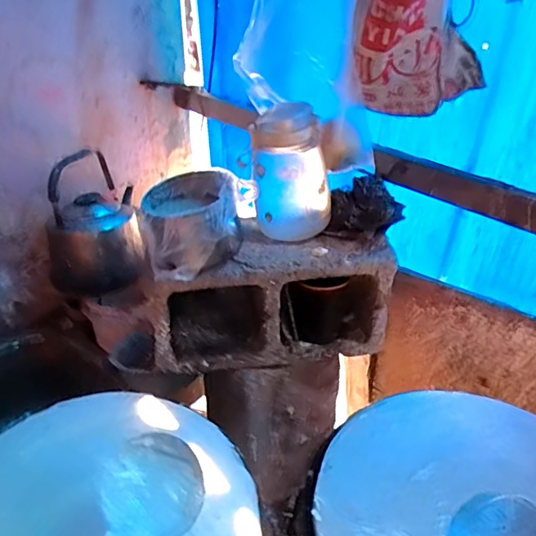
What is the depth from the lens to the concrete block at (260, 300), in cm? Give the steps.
Edges: (156, 298), (394, 280)
Physical size across the line of sight ≈ 39.6 cm
Size in the image = √((394 − 156)² + (298 − 280)²) = 239 px
Focal length ≈ 490 px
Depth = focal length × physical size ÷ size in the image = 490 × 39.6 ÷ 239 = 81.2 cm
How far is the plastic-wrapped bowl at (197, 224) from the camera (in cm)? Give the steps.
Edges: (191, 171), (190, 280)
Physical size across the line of sight ≈ 16.4 cm
Size in the image = √((191 − 190)² + (280 − 171)²) = 109 px
Depth = focal length × physical size ÷ size in the image = 490 × 16.4 ÷ 109 = 73.7 cm
